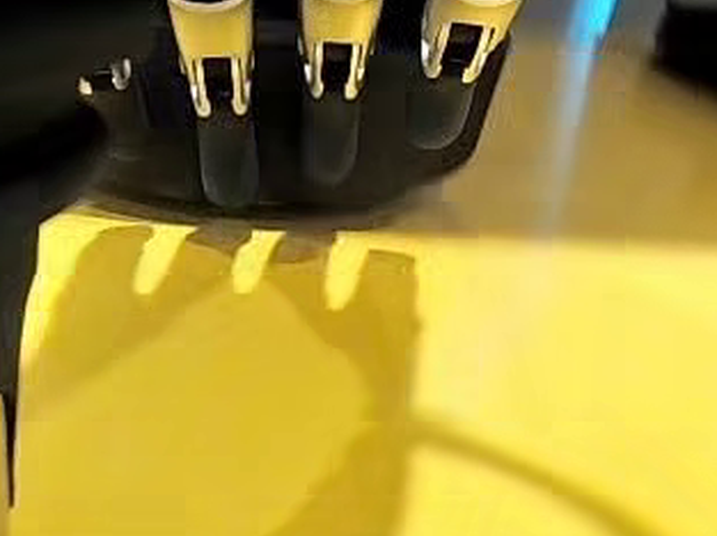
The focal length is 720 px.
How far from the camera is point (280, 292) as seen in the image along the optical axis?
151mm

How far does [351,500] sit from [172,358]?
0.043 m

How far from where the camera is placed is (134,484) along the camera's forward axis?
97 millimetres

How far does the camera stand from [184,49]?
0.134 m

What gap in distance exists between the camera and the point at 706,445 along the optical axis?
12.1 cm

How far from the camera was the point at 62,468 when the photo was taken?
0.098 metres

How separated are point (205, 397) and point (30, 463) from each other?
28 millimetres

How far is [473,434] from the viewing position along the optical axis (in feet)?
0.382

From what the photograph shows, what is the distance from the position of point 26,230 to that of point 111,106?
4.98 inches

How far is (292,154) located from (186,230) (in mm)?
32

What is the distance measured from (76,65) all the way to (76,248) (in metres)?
0.116

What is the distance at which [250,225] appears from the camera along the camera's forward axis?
17.9 centimetres

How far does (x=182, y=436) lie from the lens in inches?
4.21

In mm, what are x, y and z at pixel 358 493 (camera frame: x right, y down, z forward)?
(0, 32, 101)

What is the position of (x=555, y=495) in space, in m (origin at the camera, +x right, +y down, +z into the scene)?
(0.028, 0.033, 0.106)

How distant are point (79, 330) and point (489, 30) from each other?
94 mm

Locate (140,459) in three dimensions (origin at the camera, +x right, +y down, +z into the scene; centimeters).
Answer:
(-3.2, 2.8, 10.2)

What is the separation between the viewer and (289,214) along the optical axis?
181mm
